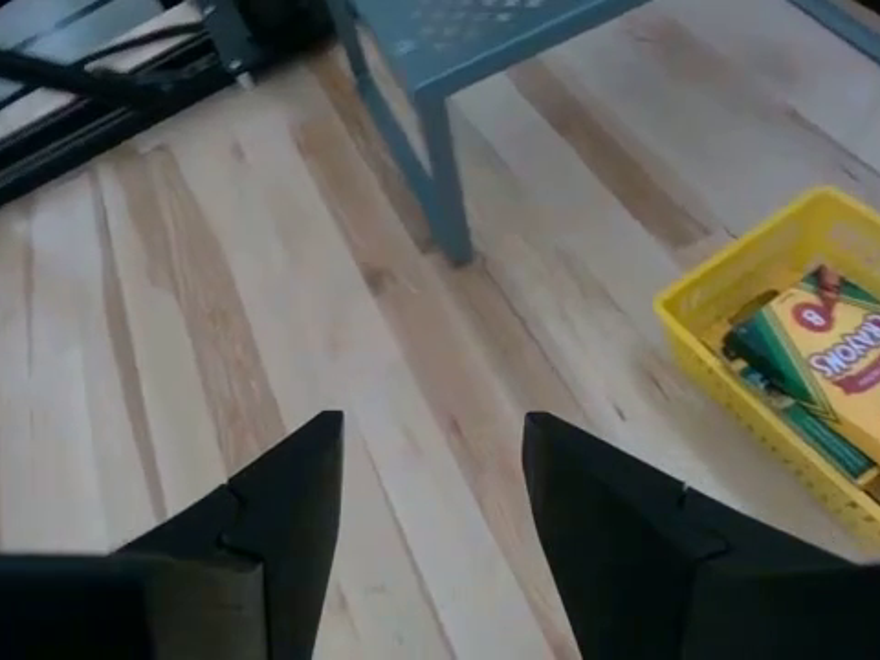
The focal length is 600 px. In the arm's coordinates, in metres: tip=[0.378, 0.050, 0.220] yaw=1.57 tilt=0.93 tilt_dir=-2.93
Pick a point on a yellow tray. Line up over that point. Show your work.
Yellow tray: pixel (824, 230)
Where the gripper would land: (524, 596)
Gap right in the image ≈ 0.177 m
Gap up in the image ≈ 0.165 m
Image right, in the arm's axes = (cos(yaw), sin(yaw)) = (cos(1.57), sin(1.57)) = (0.001, 1.000)
Image up, in the arm's axes = (-sin(yaw), cos(yaw)) = (-1.000, 0.001)
Move = gap right * image right + gap up * image up = 0.177 * (0.001, 1.000) + 0.165 * (-1.000, 0.001) = (-0.165, 0.177) m
New position = tip + move = (0.378, 0.050) + (-0.165, 0.177) = (0.213, 0.227) m
Length of the move = sqrt((-0.165)^2 + 0.177^2) = 0.242 m
Lined up already (within 0.02 m)? 0.242 >= 0.02, so no
